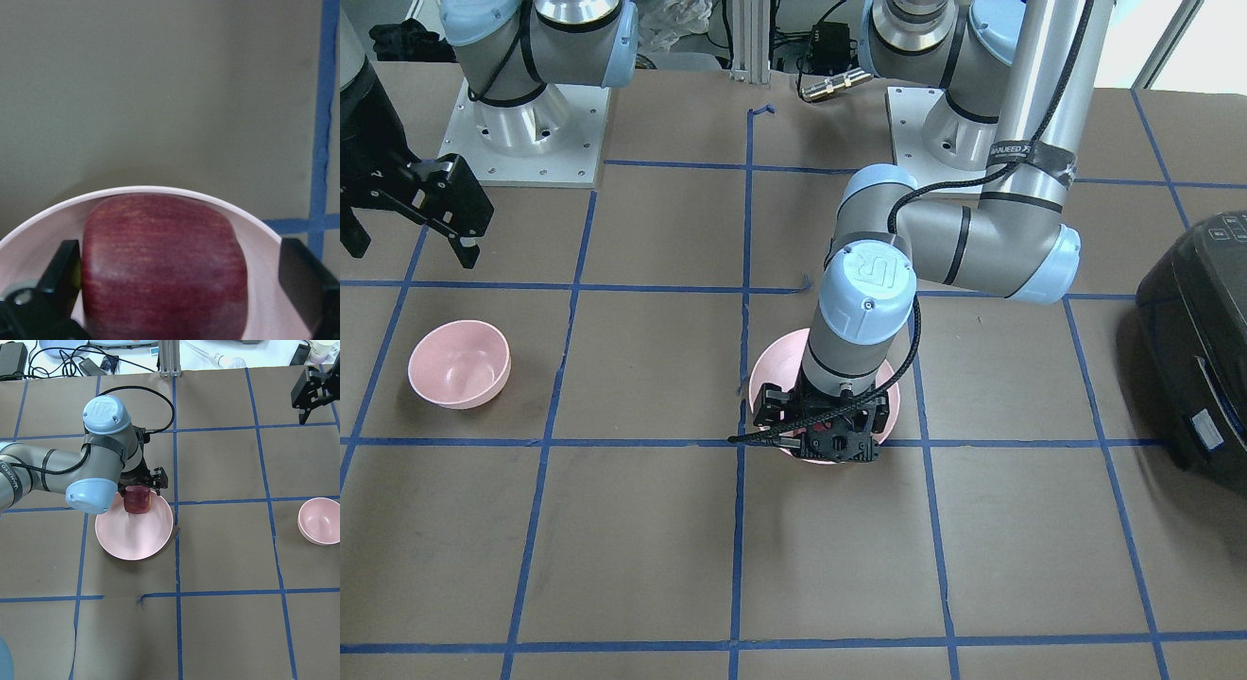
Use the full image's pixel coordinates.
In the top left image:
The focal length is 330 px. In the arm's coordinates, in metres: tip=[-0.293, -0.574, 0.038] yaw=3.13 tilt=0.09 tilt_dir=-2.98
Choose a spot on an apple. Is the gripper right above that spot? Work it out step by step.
Apple: pixel (163, 269)
Going straight down, the gripper lands at: (179, 249)
Error right in the image ~ -0.011 m
Error up in the image ~ 0.007 m (as if seen from straight overhead; perspective puts the point's pixel below the landing spot)
Image right, in the arm's axes = (cos(yaw), sin(yaw)) = (cos(3.13), sin(3.13)) = (-1.000, 0.012)
Image up, in the arm's axes = (-sin(yaw), cos(yaw)) = (-0.012, -1.000)
Move = error right * image right + error up * image up = -0.011 * (-1.000, 0.012) + 0.007 * (-0.012, -1.000) = (0.011, -0.007) m
New position = tip + move = (-0.293, -0.574) + (0.011, -0.007) = (-0.282, -0.581) m
Distance to move = sqrt(0.011**2 + (-0.007)**2) = 0.013 m
Lined up (within 0.02 m)? 0.013 < 0.02, so yes
